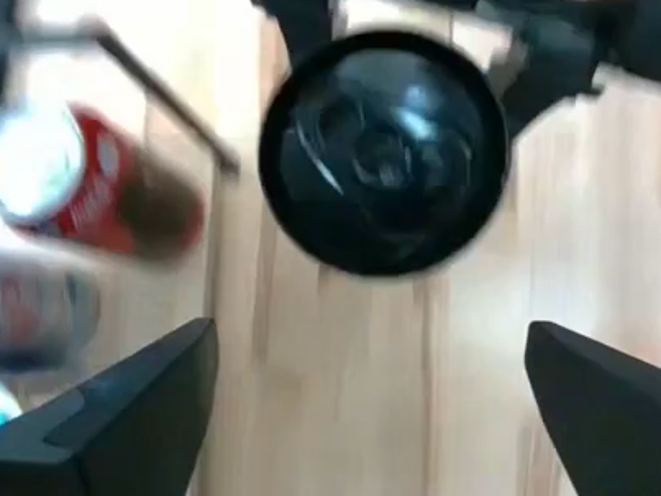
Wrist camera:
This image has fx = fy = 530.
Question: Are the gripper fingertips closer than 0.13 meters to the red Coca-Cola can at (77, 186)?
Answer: no

